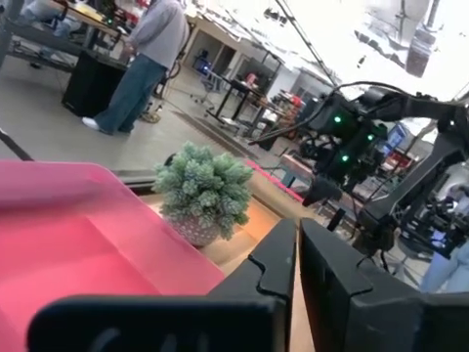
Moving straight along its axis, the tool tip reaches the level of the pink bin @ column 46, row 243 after 19.2 centimetres.
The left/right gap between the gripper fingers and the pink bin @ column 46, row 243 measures 25.2 centimetres left.
